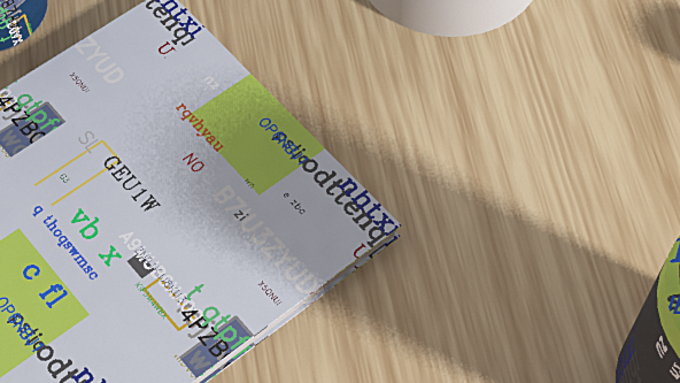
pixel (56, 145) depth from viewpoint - 527 millimetres.
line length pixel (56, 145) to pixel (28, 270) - 59 millimetres.
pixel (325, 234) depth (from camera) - 507 millimetres.
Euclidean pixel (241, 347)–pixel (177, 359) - 26 millimetres.
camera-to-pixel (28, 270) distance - 497 millimetres.
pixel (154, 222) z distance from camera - 509 millimetres.
